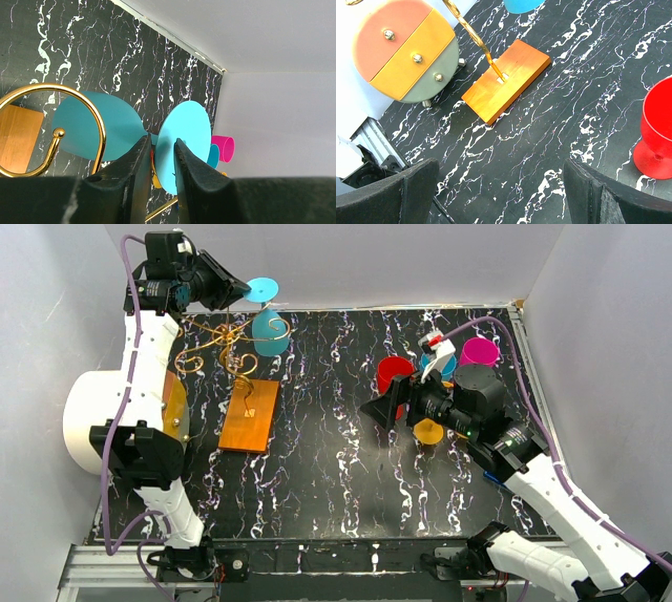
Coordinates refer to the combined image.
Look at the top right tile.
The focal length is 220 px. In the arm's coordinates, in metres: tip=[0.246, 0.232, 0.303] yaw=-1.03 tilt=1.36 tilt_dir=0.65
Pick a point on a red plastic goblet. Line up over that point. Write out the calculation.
Red plastic goblet: at (669, 124)
Going straight down, the gripper lands at: (572, 212)
Gap right in the picture ~ 0.157 m
Gap up in the picture ~ 0.094 m
Picture right, in the arm's axes = (cos(yaw), sin(yaw)) = (cos(-1.03), sin(-1.03)) = (0.515, -0.857)
Picture up, in the arm's axes = (-sin(yaw), cos(yaw)) = (0.857, 0.515)
Move = gap right * picture right + gap up * picture up = 0.157 * (0.515, -0.857) + 0.094 * (0.857, 0.515) = (0.161, -0.086) m
New position = tip + move = (0.246, 0.232) + (0.161, -0.086) = (0.407, 0.146) m
Distance to move = sqrt(0.161**2 + (-0.086)**2) = 0.183 m
Lined up to begin with (within 0.02 m)? 0.183 >= 0.02, so no
